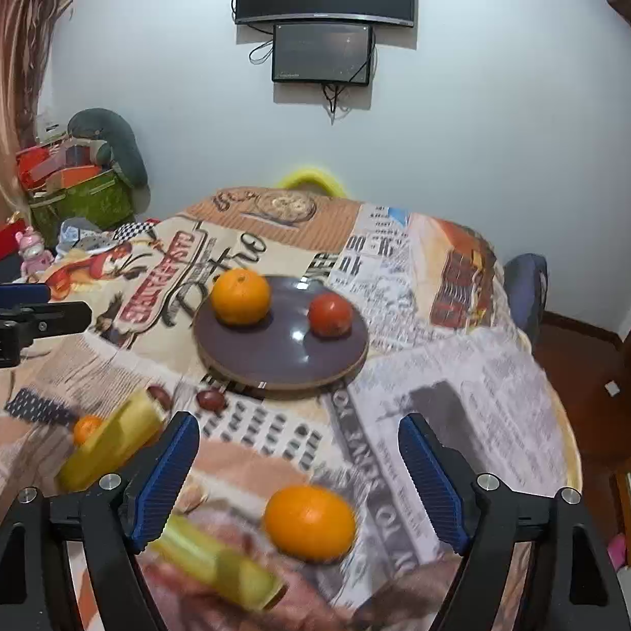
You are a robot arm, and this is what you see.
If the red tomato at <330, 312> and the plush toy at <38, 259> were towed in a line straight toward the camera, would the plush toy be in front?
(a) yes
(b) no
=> b
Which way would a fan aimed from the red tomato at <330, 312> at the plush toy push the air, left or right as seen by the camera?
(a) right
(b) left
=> b
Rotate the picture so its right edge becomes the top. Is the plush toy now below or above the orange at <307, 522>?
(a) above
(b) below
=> b
